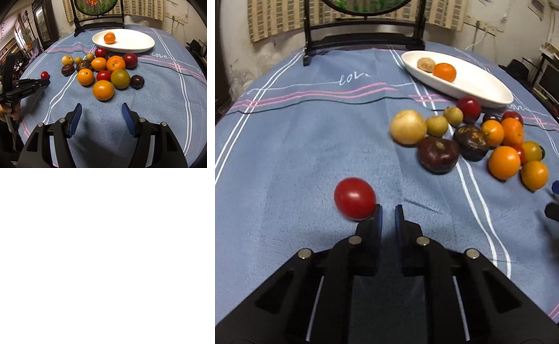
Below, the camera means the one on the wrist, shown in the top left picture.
[INFO] depth order the tomato near x=44, y=75 vs the white plate near x=135, y=41 - farther: The white plate.
[INFO] the surface at x=56, y=50 compared to the surface at x=96, y=152, nearer: The surface at x=96, y=152.
[INFO] depth at the surface at x=47, y=32: 1033 millimetres.
[INFO] excess range of the surface at x=51, y=38 relative to the surface at x=85, y=84: 956 millimetres.
[INFO] viewer distance to the surface at x=54, y=26: 1004 millimetres.
[INFO] the surface at x=82, y=59 camera distance: 243 millimetres.
